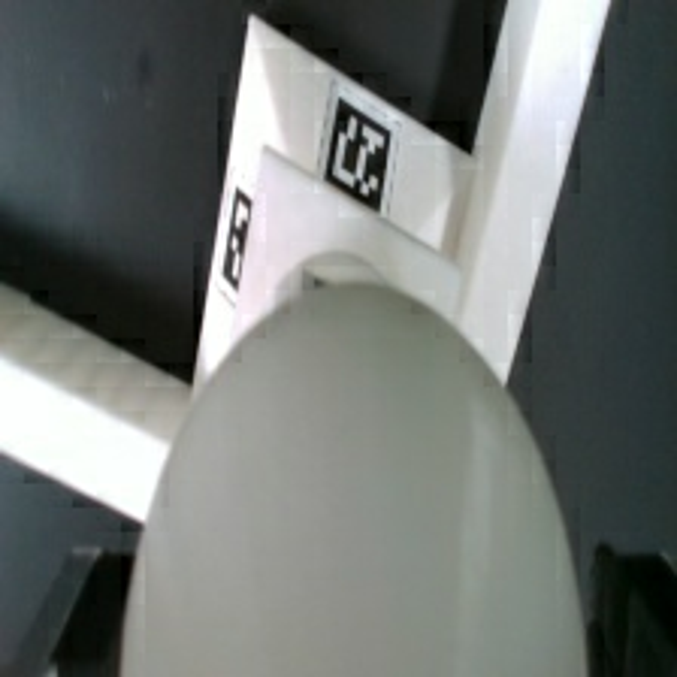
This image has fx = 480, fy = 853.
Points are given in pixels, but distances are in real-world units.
(1) Work out how far point (13, 633) is from point (246, 451). Tell me briefly.
Solution: 212 millimetres
(2) closest to cam between point (261, 252) and point (246, 451)? Tell me briefly.
Solution: That's point (246, 451).
(3) Please tell me the depth of point (122, 68) as seen from the camera. Tell me briefly.
Solution: 174 millimetres.
(4) Along the viewing direction, how far away is point (13, 633)? Tell me briefly.
Solution: Looks like 213 millimetres.
(5) ok so point (101, 355) and point (445, 569), which one is further away from the camera in this shot
Tell me briefly.
Solution: point (101, 355)
(6) Find the depth of point (500, 524). Tell me briefly.
Solution: About 62 millimetres from the camera.
(7) Report the point-to-point distance between point (122, 68) and point (445, 569). Tell me briefly.
Solution: I'd say 163 millimetres.
